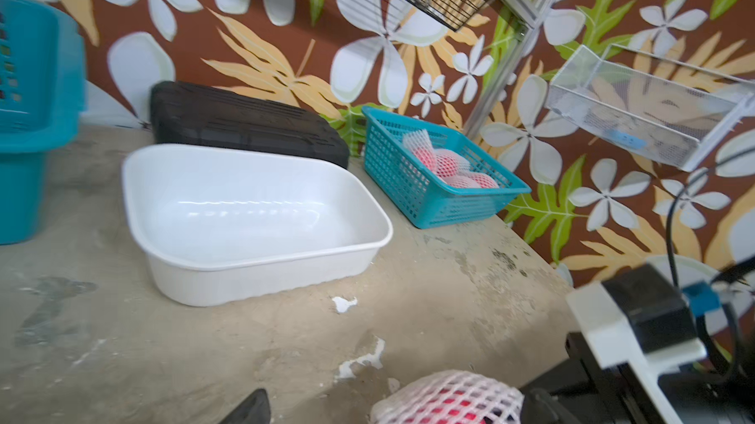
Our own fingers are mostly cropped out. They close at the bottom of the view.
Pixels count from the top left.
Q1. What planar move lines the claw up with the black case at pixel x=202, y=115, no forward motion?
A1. left 9.2 in, up 2.6 in

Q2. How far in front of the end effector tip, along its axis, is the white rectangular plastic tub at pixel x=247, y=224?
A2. 9.8 in

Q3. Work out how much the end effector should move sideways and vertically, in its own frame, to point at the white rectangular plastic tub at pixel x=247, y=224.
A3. left 7.1 in, down 1.6 in

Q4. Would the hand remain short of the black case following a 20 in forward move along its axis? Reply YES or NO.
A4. NO

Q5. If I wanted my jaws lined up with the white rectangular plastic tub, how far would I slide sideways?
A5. left 7.1 in

